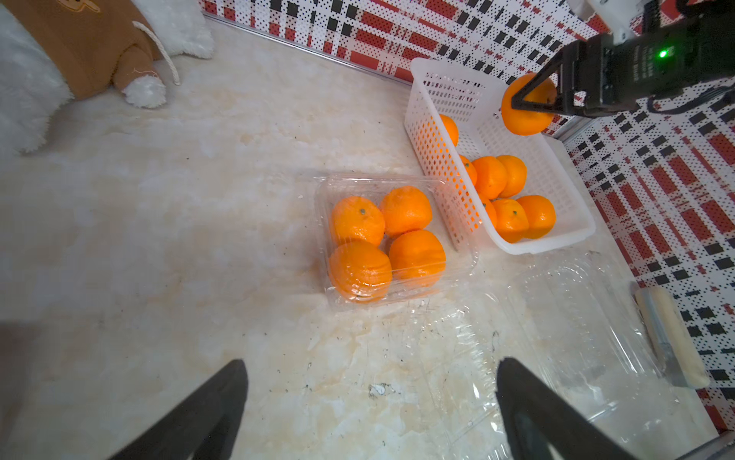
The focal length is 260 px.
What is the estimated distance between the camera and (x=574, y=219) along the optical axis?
444 mm

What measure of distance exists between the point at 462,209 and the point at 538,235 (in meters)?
0.183

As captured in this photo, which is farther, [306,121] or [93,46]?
[306,121]

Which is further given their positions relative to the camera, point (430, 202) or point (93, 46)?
point (430, 202)

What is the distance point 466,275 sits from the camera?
16.19 inches

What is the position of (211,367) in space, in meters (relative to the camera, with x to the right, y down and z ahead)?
(-0.150, 0.124, 0.243)

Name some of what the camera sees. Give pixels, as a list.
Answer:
- full container (382, 181)

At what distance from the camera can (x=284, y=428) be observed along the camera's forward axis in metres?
0.244

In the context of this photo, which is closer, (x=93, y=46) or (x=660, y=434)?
(x=93, y=46)

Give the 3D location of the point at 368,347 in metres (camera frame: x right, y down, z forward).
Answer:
(-0.003, 0.134, 0.306)

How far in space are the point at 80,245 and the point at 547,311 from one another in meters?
0.626

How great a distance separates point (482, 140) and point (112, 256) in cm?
65.0

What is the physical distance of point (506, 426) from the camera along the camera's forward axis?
9.0 centimetres

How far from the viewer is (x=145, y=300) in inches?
9.67

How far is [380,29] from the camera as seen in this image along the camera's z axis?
1.782 ft

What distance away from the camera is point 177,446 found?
0.207 ft

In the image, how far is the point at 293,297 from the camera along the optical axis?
29.8 cm

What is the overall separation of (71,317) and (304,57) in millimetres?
480
